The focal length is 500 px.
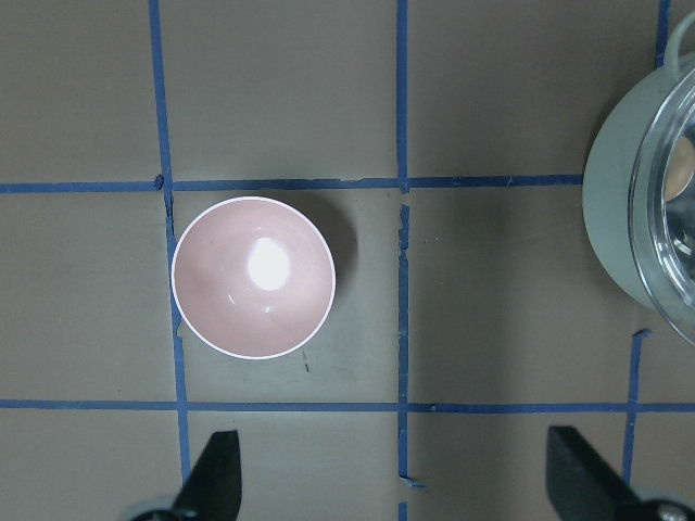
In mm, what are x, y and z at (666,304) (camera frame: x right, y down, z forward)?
(252, 34, 401)

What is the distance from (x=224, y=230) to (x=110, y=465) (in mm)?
307

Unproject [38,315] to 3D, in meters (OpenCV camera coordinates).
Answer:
(-0.336, 0.057, 0.541)

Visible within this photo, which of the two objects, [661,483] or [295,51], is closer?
[295,51]

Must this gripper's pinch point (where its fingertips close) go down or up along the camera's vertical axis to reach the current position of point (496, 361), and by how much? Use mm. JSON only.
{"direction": "down", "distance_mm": 47}

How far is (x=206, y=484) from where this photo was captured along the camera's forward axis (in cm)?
11.7

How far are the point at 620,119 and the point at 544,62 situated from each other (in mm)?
96

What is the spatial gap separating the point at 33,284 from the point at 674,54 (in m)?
0.624

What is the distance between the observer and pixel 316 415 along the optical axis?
54.5cm

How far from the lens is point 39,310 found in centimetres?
54.0

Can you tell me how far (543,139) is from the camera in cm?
48.9

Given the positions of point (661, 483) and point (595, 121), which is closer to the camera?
point (595, 121)

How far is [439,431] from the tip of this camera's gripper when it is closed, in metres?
0.409

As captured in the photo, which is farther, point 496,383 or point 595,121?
point 496,383

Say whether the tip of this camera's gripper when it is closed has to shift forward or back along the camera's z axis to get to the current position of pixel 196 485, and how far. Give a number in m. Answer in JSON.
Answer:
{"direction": "back", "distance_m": 0.044}

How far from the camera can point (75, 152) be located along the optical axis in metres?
0.512

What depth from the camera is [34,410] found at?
55.9 cm

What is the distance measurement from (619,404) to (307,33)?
0.493 metres

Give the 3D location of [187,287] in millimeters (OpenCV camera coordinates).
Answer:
(-152, 23, 470)

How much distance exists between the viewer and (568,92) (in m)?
0.482

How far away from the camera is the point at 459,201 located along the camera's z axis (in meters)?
0.503

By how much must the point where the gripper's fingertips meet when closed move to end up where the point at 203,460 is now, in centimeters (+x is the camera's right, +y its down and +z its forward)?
(-5.0, -0.7, -3.3)

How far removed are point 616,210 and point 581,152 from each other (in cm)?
9.9

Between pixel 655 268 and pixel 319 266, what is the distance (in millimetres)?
283

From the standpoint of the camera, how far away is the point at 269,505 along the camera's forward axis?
22.21 inches
